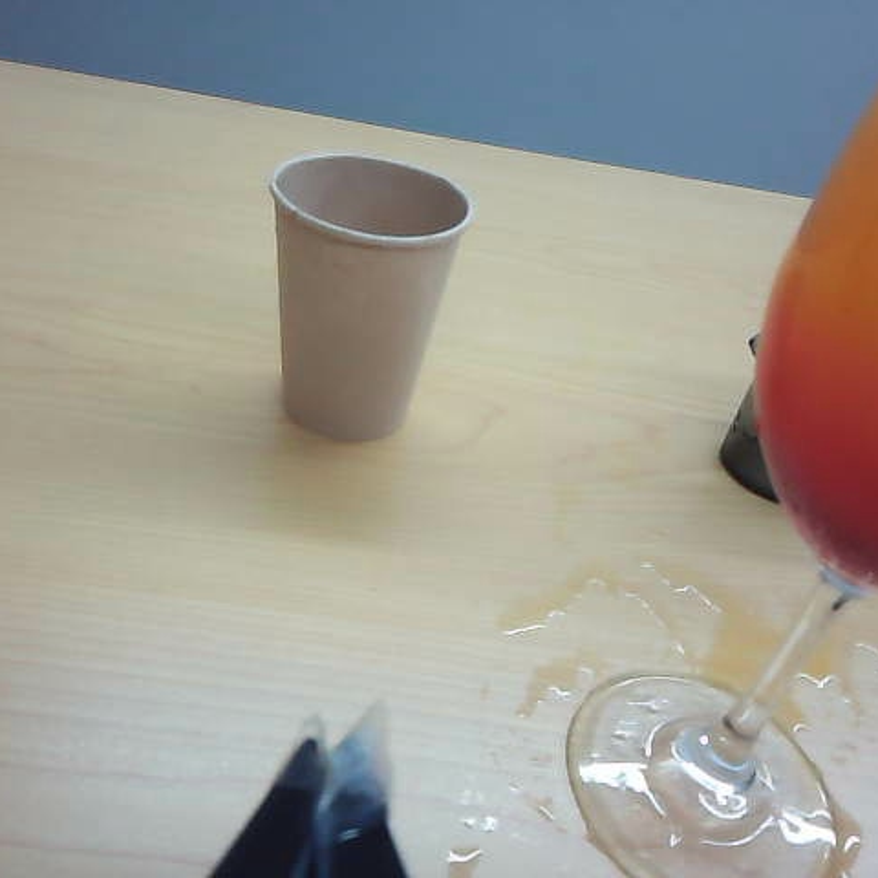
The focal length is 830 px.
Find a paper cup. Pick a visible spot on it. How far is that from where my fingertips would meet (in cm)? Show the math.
Where the fingertips would meet: pixel (325, 774), depth ≈ 9.5 cm
Paper cup: pixel (361, 291), depth ≈ 28.6 cm
Ahead = object depth − fingertip depth = 28.6 − 9.5 = 19.1 cm
Right of the fingertips ≈ -0.7 cm
Down from the fingertips ≈ -9.0 cm
Straight-line distance = √(ahead² + right² + down²) = √(19.1² + (-0.7)² + (-9.0)²) = 21.1 cm
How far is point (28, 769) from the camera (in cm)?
21.1
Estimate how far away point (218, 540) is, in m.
0.283
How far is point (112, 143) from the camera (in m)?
0.548
